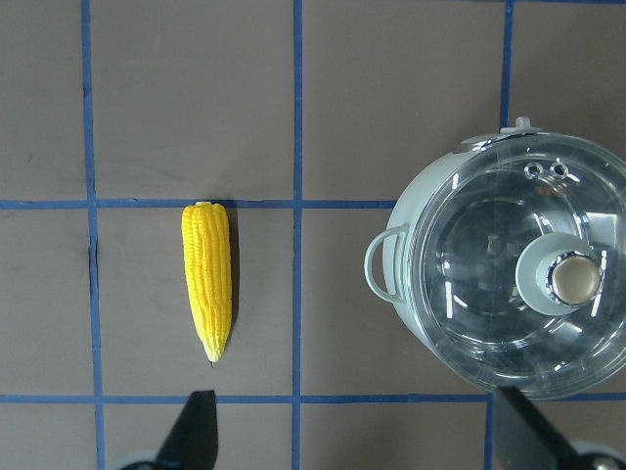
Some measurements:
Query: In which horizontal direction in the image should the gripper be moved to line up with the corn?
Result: Left.
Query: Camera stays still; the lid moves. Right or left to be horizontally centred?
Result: Left.
